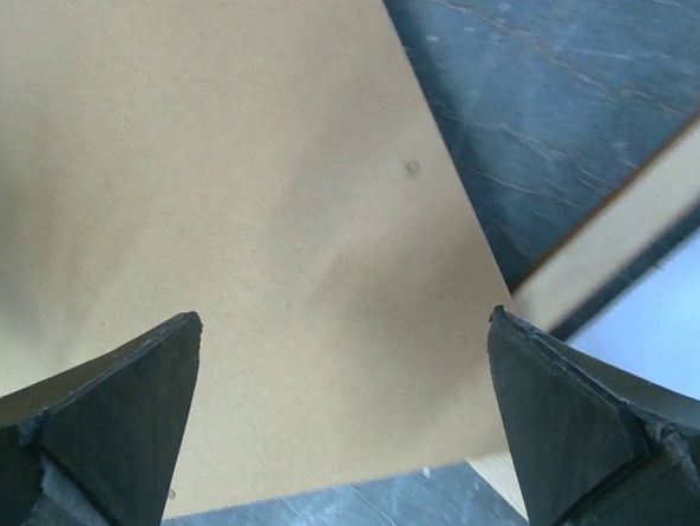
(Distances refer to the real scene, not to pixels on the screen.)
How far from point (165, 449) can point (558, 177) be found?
0.145 meters

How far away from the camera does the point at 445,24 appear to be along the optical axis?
0.572ft

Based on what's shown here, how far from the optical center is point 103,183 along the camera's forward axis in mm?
239

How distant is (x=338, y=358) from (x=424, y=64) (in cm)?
11.7

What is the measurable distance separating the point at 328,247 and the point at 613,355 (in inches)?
4.35

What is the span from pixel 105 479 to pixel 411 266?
12.8 centimetres

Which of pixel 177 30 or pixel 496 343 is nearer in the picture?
pixel 496 343

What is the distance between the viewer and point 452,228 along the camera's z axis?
0.610 feet

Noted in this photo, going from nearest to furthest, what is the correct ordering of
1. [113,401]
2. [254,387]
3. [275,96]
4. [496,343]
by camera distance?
[113,401] → [496,343] → [275,96] → [254,387]

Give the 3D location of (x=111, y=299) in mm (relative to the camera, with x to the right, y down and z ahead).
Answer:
(-119, 18, 253)

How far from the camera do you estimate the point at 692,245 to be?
16.2cm

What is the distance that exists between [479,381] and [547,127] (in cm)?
9.4

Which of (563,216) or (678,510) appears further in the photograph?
(563,216)

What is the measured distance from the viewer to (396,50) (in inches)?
7.15

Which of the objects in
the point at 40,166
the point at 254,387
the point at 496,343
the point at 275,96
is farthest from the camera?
the point at 40,166

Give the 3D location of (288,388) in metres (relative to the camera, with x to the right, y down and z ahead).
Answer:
(-0.026, 0.054, 0.220)

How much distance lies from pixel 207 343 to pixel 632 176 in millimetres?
182

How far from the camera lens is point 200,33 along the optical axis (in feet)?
0.676

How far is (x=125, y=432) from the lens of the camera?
0.098 meters

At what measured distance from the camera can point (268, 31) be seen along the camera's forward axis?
0.196 m

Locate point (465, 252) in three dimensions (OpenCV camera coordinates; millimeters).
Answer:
(42, -4, 186)

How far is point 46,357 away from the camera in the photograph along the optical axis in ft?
0.911

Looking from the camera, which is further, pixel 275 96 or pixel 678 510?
pixel 275 96
